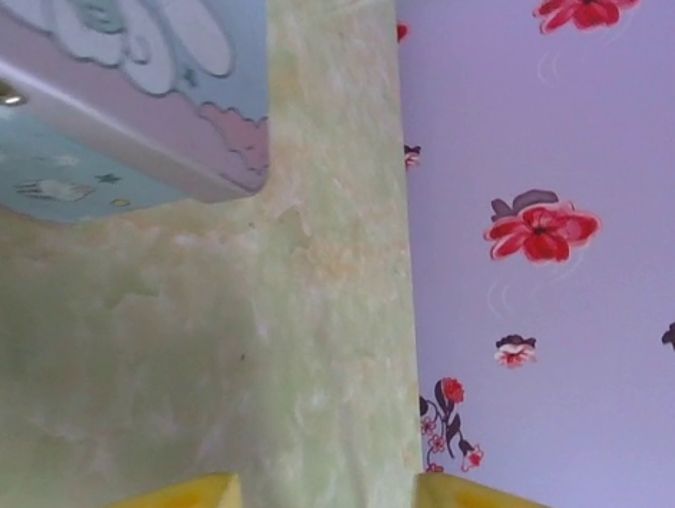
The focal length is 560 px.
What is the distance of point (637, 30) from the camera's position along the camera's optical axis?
0.649 meters

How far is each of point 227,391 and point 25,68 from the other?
0.194 meters

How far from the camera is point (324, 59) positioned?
0.448 meters

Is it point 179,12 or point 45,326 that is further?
point 45,326

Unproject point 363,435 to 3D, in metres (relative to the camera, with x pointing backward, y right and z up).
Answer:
(-0.418, 0.019, -0.137)

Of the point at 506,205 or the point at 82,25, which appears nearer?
the point at 82,25

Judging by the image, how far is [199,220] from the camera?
0.260 metres

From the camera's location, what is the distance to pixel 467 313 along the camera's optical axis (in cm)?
65.3

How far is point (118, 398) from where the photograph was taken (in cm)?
19.7

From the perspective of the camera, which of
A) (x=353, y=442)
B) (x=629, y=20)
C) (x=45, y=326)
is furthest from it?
(x=629, y=20)

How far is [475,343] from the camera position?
2.107 feet

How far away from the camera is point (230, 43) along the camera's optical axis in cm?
15.6

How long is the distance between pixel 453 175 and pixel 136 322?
0.542 m

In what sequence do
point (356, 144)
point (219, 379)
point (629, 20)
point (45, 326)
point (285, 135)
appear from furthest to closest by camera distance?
point (629, 20), point (356, 144), point (285, 135), point (219, 379), point (45, 326)

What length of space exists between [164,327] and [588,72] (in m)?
0.610

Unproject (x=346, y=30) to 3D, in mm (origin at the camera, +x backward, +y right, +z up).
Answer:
(-510, 7, 196)

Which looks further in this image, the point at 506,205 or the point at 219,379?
the point at 506,205

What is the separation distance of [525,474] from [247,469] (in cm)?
43.1

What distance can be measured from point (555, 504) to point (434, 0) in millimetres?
624

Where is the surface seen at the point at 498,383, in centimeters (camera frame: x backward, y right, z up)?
(-62.4, 17.9, -14.5)

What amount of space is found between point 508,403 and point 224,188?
0.547 meters

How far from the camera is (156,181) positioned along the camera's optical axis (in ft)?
0.471

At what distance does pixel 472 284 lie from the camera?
657 millimetres
